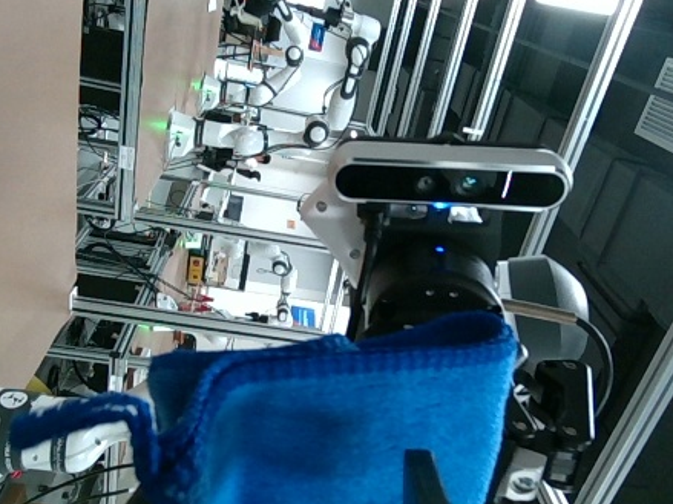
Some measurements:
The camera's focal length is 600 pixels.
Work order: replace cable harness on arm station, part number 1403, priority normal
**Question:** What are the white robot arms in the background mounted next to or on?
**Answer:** They are mounted at tables among metal frames.

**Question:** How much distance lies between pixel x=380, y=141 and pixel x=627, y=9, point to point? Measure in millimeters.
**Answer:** Roughly 1369 millimeters.

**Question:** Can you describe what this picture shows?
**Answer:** A sideways view of a robotics lab with several white robot arms, metal frames and tables, with a blue cloth and a camera-equipped robot arm up close.

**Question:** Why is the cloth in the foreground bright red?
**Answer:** It isn't red; it's blue.

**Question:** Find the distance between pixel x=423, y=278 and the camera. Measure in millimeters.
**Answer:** Roughly 239 millimeters.

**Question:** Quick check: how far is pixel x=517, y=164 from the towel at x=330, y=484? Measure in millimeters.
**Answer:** Roughly 143 millimeters.

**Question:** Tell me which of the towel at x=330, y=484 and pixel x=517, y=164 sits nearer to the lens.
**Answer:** The towel at x=330, y=484.

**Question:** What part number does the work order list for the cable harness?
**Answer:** Part number 1403.

